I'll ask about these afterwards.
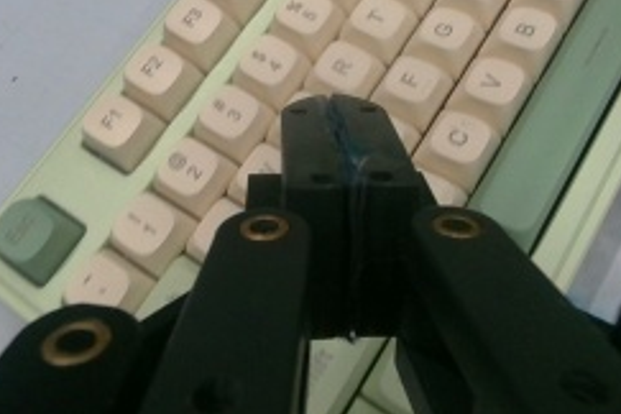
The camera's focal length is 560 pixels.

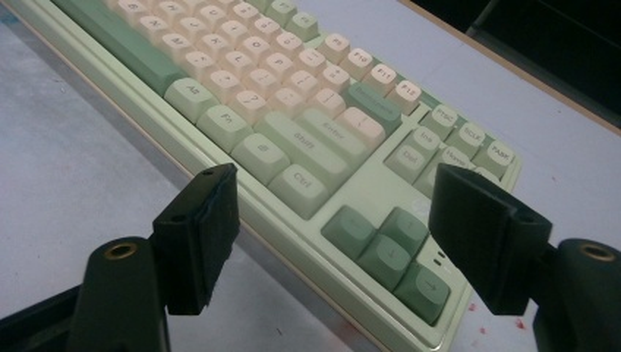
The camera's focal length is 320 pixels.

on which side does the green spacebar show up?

left

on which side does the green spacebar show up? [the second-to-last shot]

right

